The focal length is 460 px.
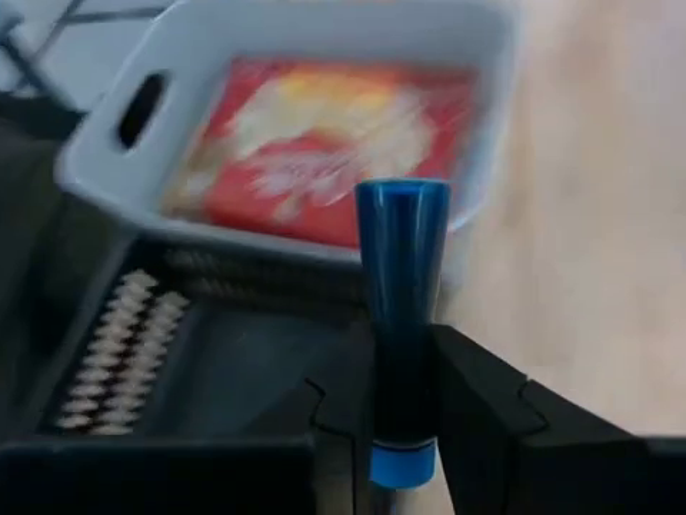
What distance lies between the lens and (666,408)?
186 millimetres

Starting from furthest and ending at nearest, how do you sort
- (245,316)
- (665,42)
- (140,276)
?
(665,42) → (245,316) → (140,276)

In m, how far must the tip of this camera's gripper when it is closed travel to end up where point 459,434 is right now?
0.034

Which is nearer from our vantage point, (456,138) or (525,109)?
(456,138)

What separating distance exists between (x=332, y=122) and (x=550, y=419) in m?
0.202

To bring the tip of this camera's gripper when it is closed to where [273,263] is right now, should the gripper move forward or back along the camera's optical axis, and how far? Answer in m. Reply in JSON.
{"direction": "forward", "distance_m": 0.097}

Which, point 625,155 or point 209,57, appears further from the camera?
point 209,57

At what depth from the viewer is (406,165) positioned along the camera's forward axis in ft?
0.717

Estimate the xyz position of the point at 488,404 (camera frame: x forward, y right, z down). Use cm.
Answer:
(6.6, 2.1, 2.1)

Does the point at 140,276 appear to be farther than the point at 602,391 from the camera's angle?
Yes

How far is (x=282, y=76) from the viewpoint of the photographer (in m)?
0.260

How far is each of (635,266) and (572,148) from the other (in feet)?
0.251

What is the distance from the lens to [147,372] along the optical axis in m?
0.236

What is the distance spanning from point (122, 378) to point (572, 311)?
8.54 inches

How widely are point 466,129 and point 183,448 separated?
0.667 feet

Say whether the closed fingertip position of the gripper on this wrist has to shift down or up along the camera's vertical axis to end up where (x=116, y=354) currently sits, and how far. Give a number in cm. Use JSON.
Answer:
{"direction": "down", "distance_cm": 2.7}

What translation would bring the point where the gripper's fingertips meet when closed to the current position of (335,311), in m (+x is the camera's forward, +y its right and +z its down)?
(0.111, -0.016, 0.007)

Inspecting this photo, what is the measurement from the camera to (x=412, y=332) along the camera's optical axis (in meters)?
0.094

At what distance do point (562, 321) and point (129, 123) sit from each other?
0.249 meters

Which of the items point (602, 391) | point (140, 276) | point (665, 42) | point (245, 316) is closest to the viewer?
point (602, 391)

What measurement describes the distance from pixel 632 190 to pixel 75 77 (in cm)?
179.4

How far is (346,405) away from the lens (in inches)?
2.57

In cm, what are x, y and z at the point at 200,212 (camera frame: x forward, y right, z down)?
(25.3, -7.7, -2.5)

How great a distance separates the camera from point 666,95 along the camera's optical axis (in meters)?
0.256

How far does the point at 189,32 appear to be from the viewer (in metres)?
0.271

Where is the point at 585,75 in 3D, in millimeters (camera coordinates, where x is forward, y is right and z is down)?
(276, 147, -111)

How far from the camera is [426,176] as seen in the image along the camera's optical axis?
8.34 inches
